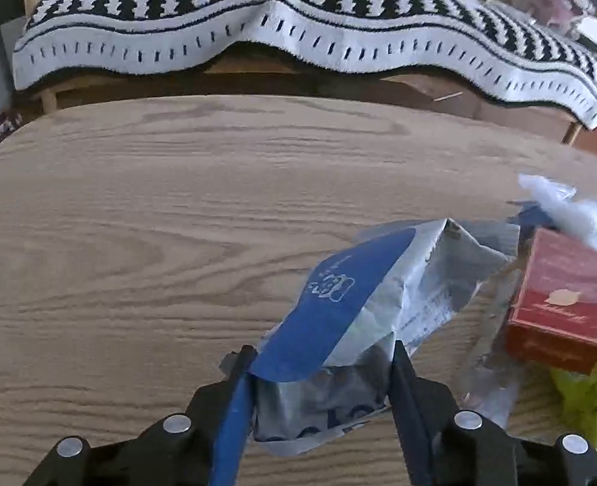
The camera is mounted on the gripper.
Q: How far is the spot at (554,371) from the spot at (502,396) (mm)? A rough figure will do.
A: 36 mm
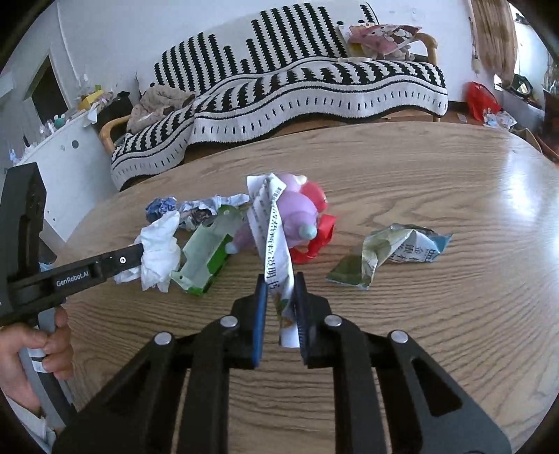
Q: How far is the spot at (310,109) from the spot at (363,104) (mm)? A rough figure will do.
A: 202 mm
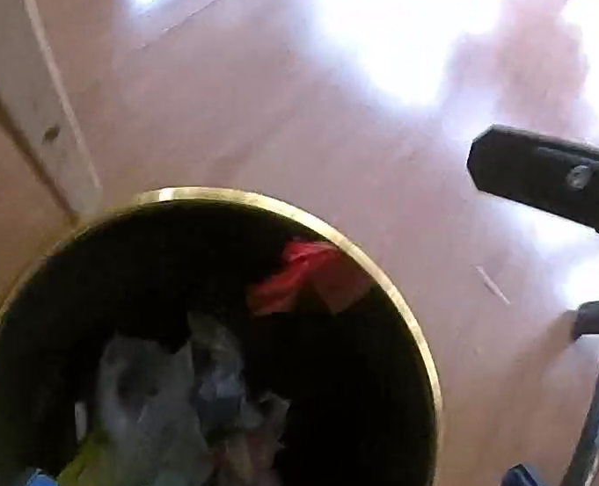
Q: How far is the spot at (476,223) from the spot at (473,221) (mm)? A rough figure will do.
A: 5 mm
